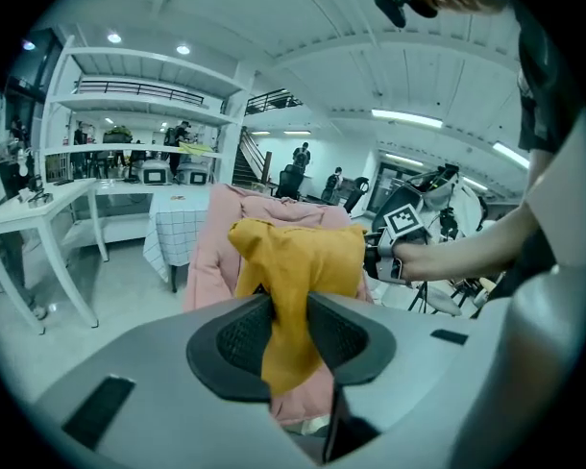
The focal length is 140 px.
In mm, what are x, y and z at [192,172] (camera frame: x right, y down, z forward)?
(-1084, -660, 1285)

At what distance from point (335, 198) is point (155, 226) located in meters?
3.321

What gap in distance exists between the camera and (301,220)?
0.615 metres

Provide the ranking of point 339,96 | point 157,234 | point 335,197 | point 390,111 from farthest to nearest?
1. point 335,197
2. point 339,96
3. point 390,111
4. point 157,234

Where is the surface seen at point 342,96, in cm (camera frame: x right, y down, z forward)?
(93.4, -250.1, 192.6)

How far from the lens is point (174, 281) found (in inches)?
33.56

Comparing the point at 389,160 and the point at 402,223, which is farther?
the point at 389,160

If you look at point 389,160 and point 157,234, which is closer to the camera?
point 157,234

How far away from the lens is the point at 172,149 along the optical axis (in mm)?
919

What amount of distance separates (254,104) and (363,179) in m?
4.717

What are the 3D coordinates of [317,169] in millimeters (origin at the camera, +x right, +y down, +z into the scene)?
(708, -1845, 3860)

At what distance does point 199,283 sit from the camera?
1.120ft

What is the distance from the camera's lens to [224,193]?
1.634ft

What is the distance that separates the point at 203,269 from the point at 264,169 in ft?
13.391

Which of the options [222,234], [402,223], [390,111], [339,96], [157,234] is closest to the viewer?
[402,223]

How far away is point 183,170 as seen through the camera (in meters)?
1.238

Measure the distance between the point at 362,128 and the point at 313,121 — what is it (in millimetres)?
1333

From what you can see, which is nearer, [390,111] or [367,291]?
[367,291]

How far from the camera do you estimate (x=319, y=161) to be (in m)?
3.794

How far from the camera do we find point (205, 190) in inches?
47.88

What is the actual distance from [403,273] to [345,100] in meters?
3.256

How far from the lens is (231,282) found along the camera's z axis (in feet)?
1.546

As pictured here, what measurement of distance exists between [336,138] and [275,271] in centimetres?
438.7
